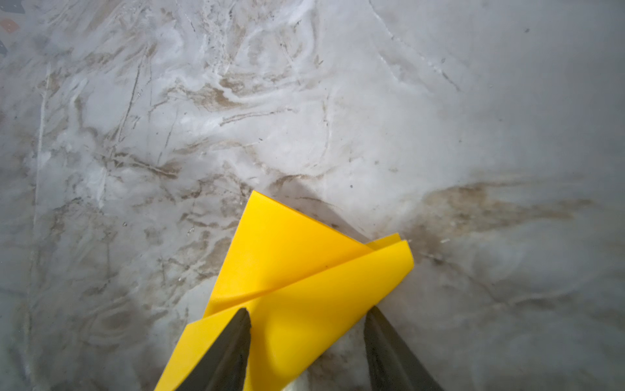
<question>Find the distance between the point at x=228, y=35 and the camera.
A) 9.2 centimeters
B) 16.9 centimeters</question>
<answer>B) 16.9 centimeters</answer>
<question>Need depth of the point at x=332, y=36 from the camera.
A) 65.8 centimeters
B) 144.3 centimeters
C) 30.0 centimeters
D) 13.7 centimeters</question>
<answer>D) 13.7 centimeters</answer>
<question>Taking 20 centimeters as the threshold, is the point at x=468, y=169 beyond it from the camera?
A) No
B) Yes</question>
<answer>A) No</answer>
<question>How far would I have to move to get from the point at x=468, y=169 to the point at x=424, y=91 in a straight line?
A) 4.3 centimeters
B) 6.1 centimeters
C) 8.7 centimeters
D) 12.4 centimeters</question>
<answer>A) 4.3 centimeters</answer>
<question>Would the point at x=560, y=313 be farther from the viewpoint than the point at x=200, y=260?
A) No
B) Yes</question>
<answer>A) No</answer>
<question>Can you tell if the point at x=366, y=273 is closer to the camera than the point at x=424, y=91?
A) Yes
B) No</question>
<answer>A) Yes</answer>
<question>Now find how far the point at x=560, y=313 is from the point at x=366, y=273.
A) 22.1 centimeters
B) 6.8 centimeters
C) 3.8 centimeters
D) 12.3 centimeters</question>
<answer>B) 6.8 centimeters</answer>
